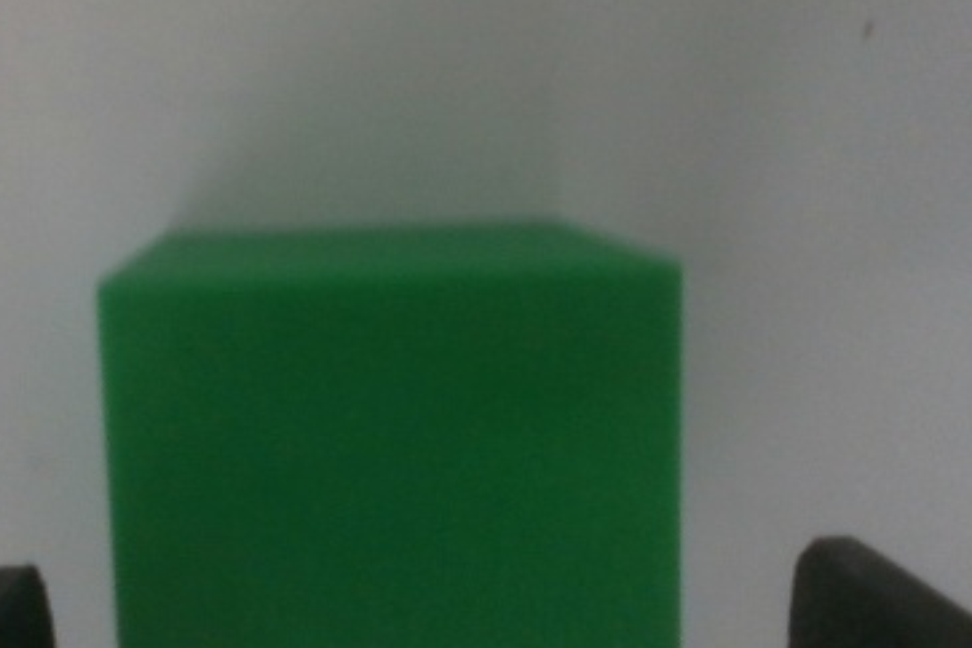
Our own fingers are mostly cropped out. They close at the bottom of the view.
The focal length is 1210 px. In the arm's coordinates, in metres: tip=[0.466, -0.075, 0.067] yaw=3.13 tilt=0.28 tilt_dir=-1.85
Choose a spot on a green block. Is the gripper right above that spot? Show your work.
Green block: pixel (397, 389)
Where the gripper would land: (444, 637)
Gap right in the picture ≈ -0.004 m
Gap up in the picture ≈ 0.026 m
Picture right, in the arm's axes = (cos(yaw), sin(yaw)) = (cos(3.13), sin(3.13)) = (-1.000, 0.012)
Picture up, in the arm's axes = (-sin(yaw), cos(yaw)) = (-0.012, -1.000)
Move = gap right · picture right + gap up · picture up = -0.004 · (-1.000, 0.012) + 0.026 · (-0.012, -1.000) = (0.004, -0.026) m
New position = tip + move = (0.466, -0.075) + (0.004, -0.026) = (0.470, -0.101) m
Length of the move = √(0.004² + (-0.026)²) = 0.026 m
Lined up (within 0.02 m)? 0.026 ≥ 0.02, so no
